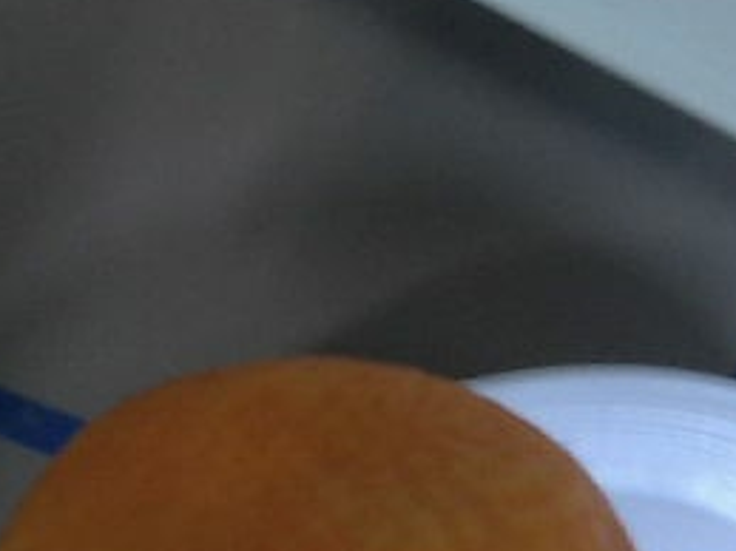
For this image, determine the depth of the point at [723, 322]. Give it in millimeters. It's about 299 mm away.
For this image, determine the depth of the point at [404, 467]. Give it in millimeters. It's about 145 mm away.
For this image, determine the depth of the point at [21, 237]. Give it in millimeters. It's about 248 mm away.
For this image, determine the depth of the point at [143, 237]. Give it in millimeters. It's about 255 mm away.
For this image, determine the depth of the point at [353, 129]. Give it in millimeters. It's about 259 mm away.
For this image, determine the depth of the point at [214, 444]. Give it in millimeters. It's about 145 mm away.
